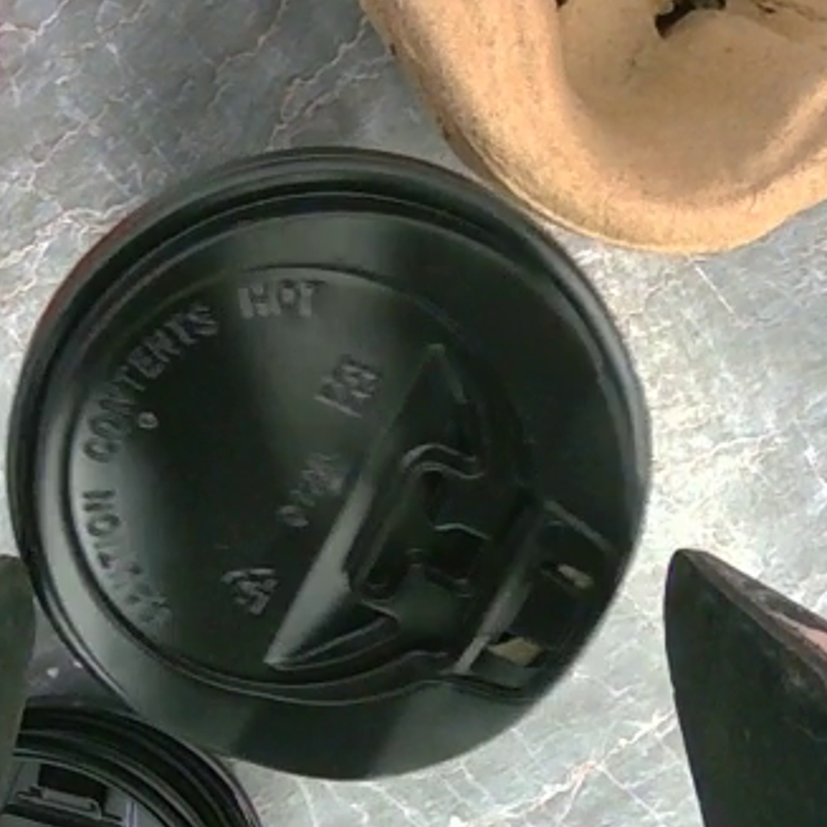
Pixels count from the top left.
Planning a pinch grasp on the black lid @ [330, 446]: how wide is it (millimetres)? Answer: Around 82 millimetres, I'd say.
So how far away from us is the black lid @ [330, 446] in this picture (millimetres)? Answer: Depth: 140 millimetres.
